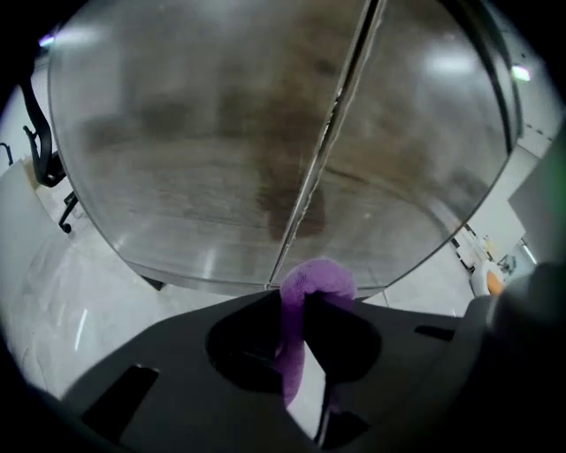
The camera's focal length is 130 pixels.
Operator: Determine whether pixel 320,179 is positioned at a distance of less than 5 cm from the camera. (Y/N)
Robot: N.
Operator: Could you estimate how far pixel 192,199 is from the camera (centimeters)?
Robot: Approx. 11.5 cm.
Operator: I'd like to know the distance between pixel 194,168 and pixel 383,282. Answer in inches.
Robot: Approx. 18.2 in.
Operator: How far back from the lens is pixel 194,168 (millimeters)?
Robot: Approx. 94 mm.
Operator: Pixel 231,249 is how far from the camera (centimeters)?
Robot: Approx. 17.2 cm.
